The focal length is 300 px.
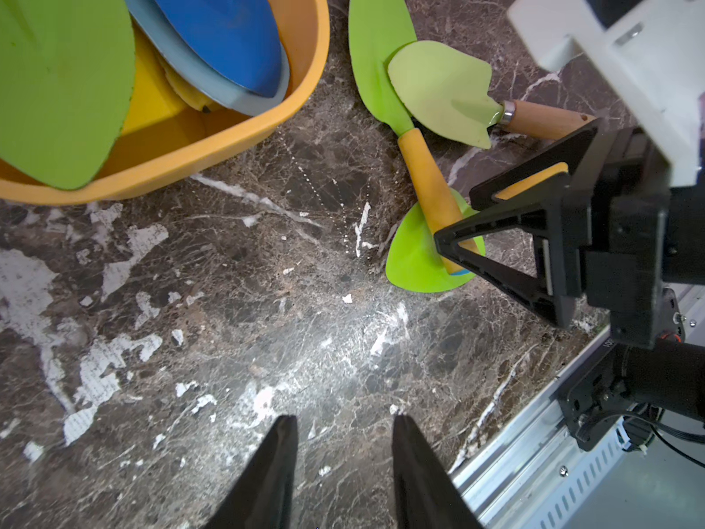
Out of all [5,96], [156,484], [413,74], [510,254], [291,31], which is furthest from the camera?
[510,254]

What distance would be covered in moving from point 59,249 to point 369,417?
21.4 cm

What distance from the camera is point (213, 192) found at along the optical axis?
17.7 cm

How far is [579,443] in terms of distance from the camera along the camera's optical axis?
11.90 inches

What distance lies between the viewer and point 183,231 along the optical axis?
17.2 centimetres

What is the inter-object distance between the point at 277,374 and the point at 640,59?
0.218 meters

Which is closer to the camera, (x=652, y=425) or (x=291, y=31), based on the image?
(x=291, y=31)

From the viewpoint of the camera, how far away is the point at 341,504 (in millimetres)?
217

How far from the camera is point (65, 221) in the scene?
152 mm

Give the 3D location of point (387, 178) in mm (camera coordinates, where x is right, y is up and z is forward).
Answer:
(25, 60, 221)

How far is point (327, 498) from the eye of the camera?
21.3 centimetres

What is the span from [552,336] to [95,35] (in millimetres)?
377

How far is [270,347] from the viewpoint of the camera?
0.194 m

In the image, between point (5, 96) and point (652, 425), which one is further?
point (652, 425)

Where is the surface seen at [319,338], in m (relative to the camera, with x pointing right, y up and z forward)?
(-0.023, -0.048, 0.206)

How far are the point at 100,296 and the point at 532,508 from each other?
0.393 metres

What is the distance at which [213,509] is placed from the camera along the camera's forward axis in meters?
0.185

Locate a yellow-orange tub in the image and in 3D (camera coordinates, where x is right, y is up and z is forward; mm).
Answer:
[206, 151], at (-60, 43, 120)
